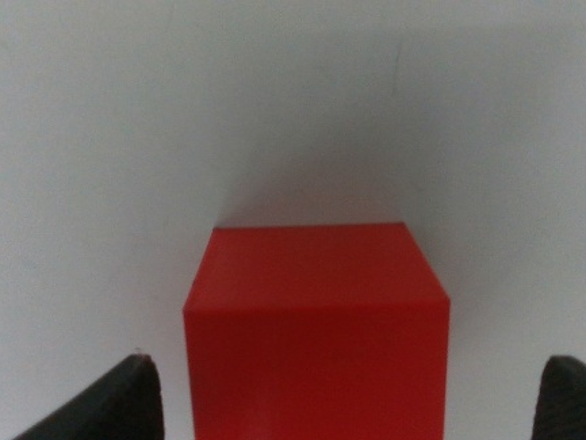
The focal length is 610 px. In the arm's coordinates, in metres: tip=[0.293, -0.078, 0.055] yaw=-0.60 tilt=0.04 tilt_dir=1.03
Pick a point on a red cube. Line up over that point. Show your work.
Red cube: pixel (314, 355)
Going straight down, the gripper lands at: (349, 401)
Offset right in the picture: about -0.007 m
Offset up in the picture: about 0.011 m
Picture right, in the arm's axes = (cos(yaw), sin(yaw)) = (cos(-0.60), sin(-0.60)) = (0.825, -0.565)
Picture up, in the arm's axes = (-sin(yaw), cos(yaw)) = (0.565, 0.825)
Move = offset right * picture right + offset up * picture up = -0.007 * (0.825, -0.565) + 0.011 * (0.565, 0.825) = (0.000, 0.013) m
New position = tip + move = (0.293, -0.078) + (0.000, 0.013) = (0.293, -0.065) m
Distance to move = sqrt(0.000^2 + 0.013^2) = 0.013 m
Lined up before the move (within 0.02 m)? 0.013 < 0.02, so yes
